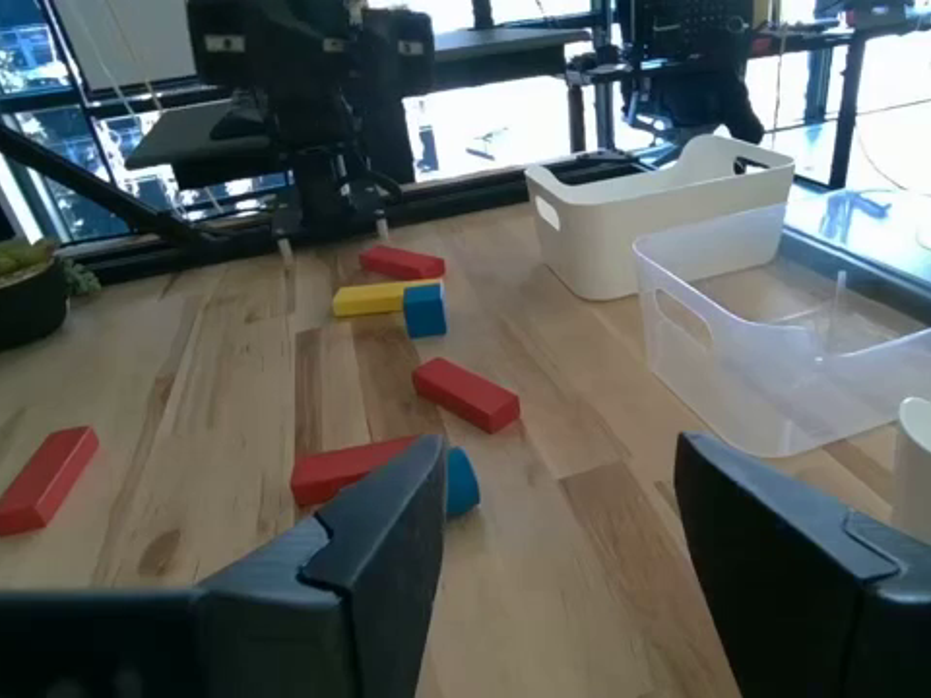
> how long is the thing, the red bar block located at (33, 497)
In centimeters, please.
7.8 centimetres.
